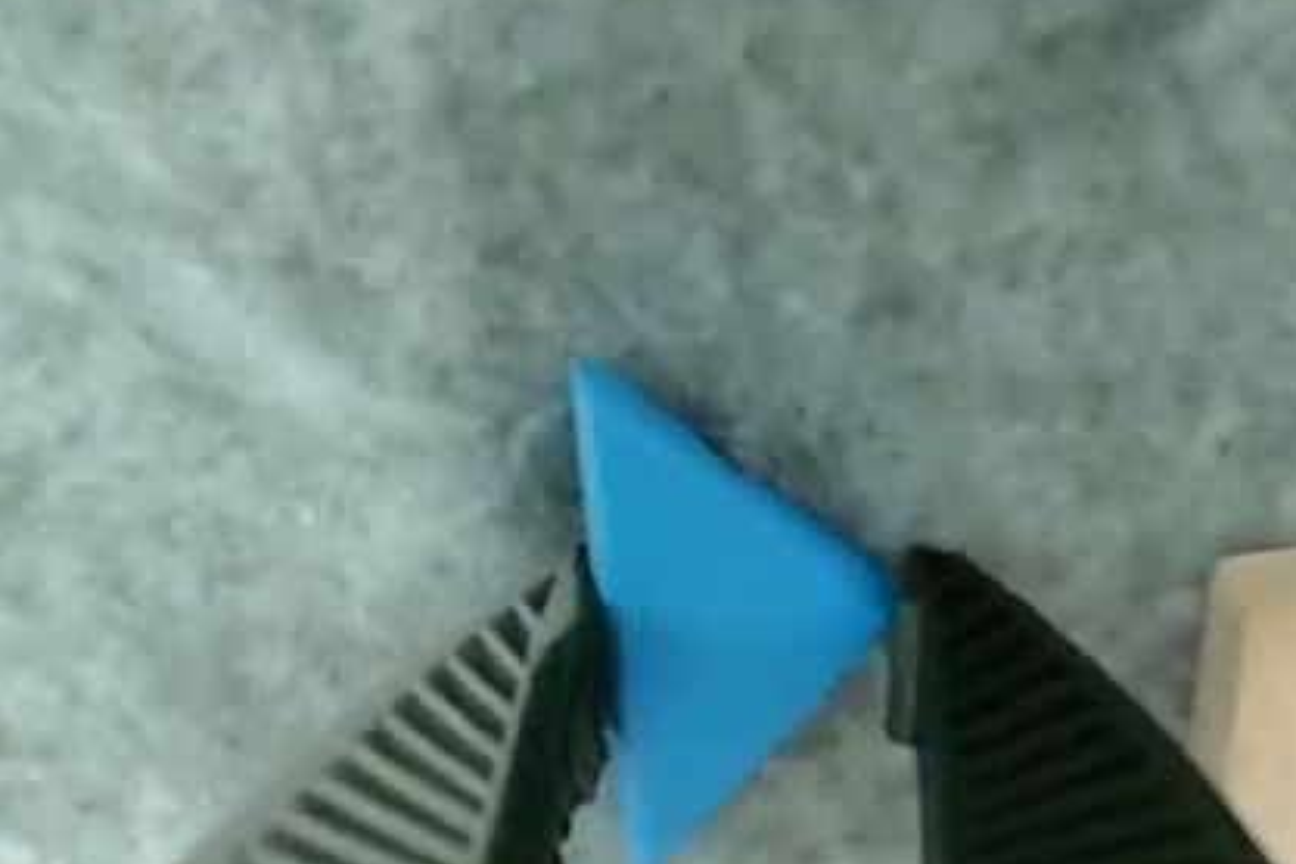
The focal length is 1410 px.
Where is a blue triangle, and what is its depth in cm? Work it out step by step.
Location: (744, 607)
Endpoints: (609, 620), (887, 587)
Size in the image = sqrt((887 - 609)**2 + (620 - 587)**2) = 280 px
True size ~ 2.2 cm
Depth = focal length * true size / size in the image = 1410 * 2.2 / 280 = 11.1 cm
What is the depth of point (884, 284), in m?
0.107
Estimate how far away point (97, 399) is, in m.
0.101
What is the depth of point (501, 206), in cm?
10.3
